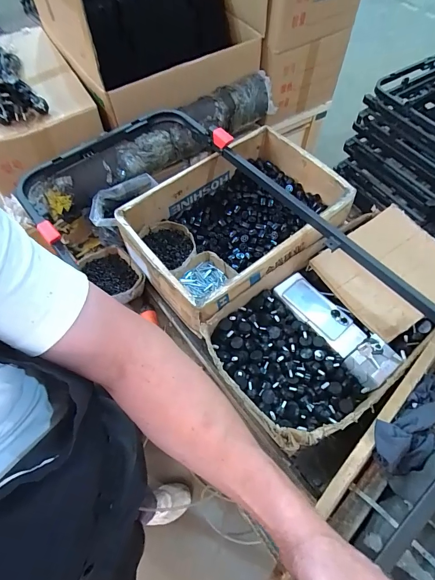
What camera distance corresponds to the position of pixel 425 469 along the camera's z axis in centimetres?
53.9

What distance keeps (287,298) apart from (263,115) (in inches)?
28.66

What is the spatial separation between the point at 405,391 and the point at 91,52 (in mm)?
1073

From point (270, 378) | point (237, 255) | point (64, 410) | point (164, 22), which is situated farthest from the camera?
point (164, 22)

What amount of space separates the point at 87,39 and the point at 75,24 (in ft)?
0.175

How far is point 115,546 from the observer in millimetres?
436

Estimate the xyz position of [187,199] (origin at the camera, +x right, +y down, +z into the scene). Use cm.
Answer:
(-8.5, -25.9, 96.6)

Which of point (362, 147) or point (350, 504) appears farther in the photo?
point (362, 147)

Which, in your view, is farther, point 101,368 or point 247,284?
point 247,284

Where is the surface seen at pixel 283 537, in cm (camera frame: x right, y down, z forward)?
(6.1, 22.8, 31.2)

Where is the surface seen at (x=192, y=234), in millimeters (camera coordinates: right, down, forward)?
(-67, -148, 912)

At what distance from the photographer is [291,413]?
0.667 m

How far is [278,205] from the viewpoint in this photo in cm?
97.8

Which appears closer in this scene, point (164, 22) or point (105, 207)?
point (105, 207)

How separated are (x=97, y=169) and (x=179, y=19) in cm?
59.7

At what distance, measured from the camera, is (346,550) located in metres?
0.297

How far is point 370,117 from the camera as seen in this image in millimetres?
1429

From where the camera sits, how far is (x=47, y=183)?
86.9cm

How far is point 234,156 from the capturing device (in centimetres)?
84.7

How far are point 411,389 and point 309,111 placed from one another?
3.609 ft

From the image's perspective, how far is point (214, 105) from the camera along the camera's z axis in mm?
1025

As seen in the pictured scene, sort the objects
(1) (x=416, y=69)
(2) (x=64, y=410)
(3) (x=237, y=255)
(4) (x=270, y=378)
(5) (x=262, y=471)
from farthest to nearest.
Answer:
(1) (x=416, y=69), (3) (x=237, y=255), (4) (x=270, y=378), (2) (x=64, y=410), (5) (x=262, y=471)

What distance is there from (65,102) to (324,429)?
1.078 metres
